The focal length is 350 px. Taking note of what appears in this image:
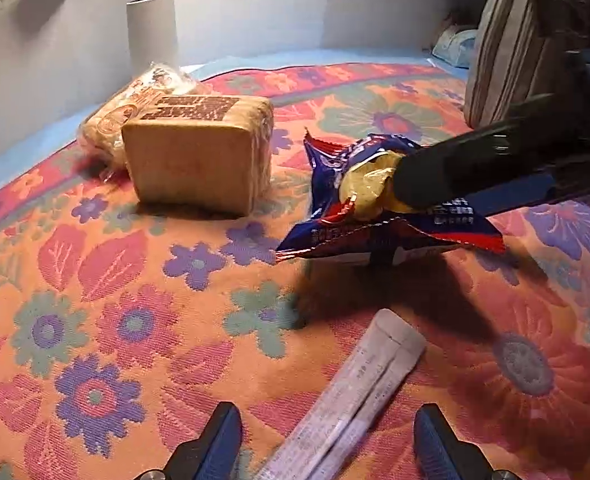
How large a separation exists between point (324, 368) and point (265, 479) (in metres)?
0.049

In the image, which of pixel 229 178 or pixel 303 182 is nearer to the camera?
pixel 229 178

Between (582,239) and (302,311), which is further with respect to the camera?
(582,239)

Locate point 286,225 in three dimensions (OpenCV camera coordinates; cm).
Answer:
(-0.4, -0.8, 18.3)

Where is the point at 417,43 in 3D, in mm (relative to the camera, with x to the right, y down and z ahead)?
(213, -385, 554)

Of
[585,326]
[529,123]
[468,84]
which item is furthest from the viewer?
[468,84]

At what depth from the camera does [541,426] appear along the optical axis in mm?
108

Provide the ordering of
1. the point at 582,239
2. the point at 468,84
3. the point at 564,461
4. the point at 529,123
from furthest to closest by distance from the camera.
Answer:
the point at 468,84, the point at 582,239, the point at 564,461, the point at 529,123

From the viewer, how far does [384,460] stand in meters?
0.102

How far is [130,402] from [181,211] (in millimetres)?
108

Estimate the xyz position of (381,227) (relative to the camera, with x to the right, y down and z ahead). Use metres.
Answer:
(0.034, -0.006, 0.136)

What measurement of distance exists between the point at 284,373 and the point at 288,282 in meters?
0.044

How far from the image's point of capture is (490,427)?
109 mm

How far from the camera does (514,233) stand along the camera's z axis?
195mm

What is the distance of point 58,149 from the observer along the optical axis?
0.229 metres

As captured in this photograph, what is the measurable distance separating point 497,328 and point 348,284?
0.077 meters

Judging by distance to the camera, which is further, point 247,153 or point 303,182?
point 303,182

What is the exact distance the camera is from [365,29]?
48.9cm

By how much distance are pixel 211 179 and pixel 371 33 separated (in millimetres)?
483

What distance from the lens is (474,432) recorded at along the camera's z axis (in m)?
0.108

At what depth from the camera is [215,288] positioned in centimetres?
15.3

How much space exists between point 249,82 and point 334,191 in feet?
0.619

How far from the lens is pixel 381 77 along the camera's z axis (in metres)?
0.353
